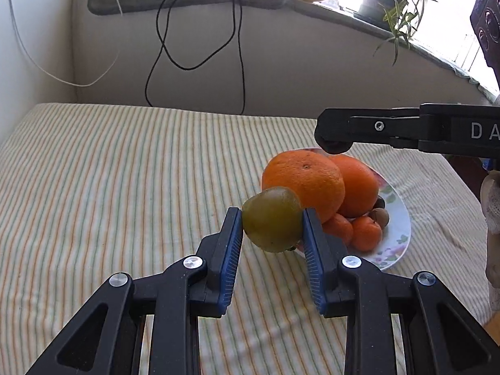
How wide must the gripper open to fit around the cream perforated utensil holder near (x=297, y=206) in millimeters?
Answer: Not in frame.
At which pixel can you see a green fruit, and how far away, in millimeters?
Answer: (x=272, y=225), 118 millimeters
